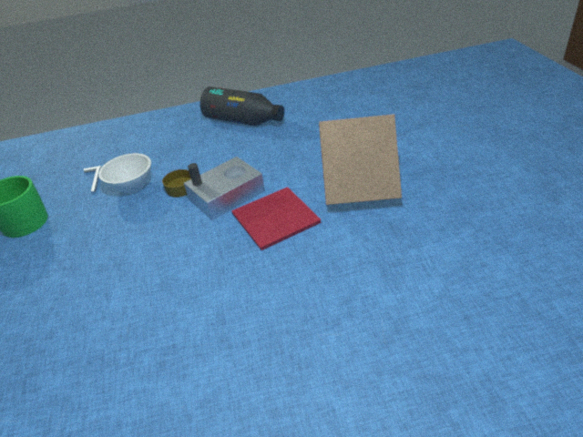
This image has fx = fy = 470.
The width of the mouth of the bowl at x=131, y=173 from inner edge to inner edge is 3.0 in.
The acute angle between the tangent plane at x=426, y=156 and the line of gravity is 90 degrees.
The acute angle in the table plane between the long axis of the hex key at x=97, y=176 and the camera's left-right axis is 80 degrees.
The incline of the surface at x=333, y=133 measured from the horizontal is 51 degrees.
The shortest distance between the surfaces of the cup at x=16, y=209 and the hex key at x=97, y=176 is 2.8 in.
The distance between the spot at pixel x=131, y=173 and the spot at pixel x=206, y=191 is 7.2 in.
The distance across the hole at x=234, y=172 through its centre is 1.4 in.
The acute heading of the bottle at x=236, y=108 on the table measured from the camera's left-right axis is 27 degrees.
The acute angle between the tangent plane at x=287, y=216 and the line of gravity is 90 degrees.
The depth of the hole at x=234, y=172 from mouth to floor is 0.7 in.
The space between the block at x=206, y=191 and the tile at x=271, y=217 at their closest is 0.4 in.
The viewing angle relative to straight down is 50 degrees.
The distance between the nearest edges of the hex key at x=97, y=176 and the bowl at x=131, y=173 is 1.3 in.
